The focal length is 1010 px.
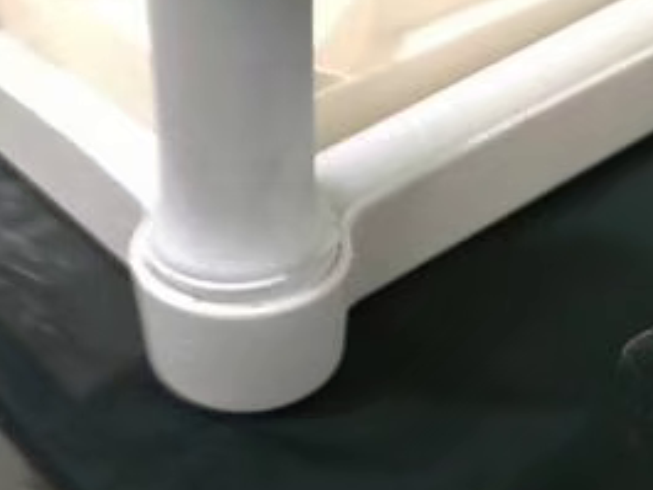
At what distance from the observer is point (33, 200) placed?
320 mm

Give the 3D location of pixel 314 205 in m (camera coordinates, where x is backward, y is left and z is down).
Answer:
(-0.231, 0.003, -0.009)

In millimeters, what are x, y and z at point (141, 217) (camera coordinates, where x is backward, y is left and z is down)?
(-270, 50, -7)

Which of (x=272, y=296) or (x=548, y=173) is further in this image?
(x=548, y=173)

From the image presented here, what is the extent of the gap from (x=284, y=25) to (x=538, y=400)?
122 millimetres

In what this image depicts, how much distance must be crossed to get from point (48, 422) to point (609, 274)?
16.1 cm

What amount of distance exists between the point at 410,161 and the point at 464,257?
1.57 inches

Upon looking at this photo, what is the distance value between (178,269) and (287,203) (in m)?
0.029

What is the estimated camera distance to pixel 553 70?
0.305 meters

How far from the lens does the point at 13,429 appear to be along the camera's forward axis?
246 mm

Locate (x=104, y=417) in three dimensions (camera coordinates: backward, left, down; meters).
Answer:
(-0.246, 0.055, 0.043)

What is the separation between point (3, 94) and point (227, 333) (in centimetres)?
14.1

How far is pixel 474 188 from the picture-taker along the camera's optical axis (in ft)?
0.930

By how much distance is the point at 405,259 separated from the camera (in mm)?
278

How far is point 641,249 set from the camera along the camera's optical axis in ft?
0.994

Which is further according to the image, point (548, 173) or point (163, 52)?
point (548, 173)

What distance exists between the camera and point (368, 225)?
0.857 ft

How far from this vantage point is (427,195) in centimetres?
27.0

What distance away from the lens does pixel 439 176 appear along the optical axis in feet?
0.888
